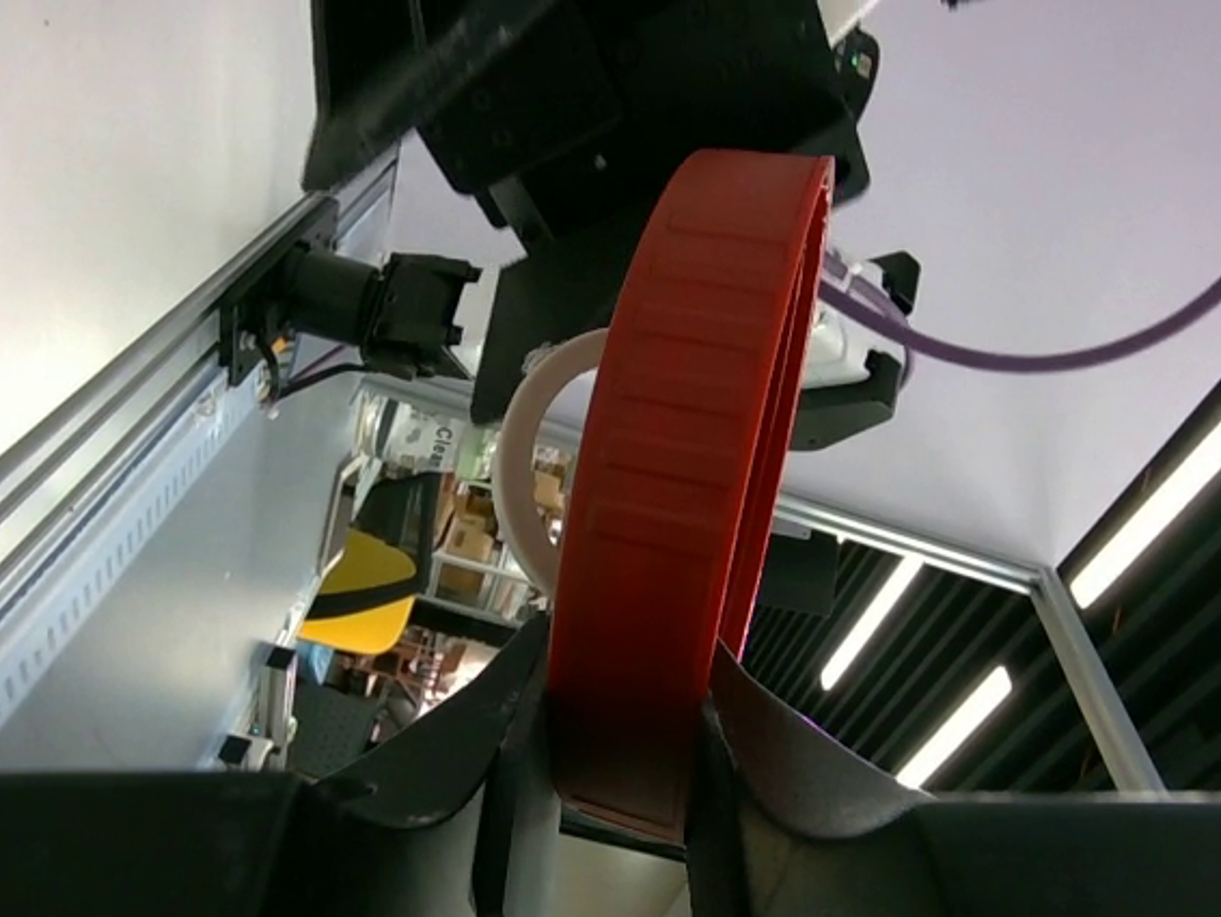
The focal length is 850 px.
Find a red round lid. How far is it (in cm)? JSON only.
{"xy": [695, 393], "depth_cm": 9.6}
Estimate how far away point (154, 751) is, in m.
0.644
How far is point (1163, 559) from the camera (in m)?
2.456
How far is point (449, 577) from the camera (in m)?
4.916
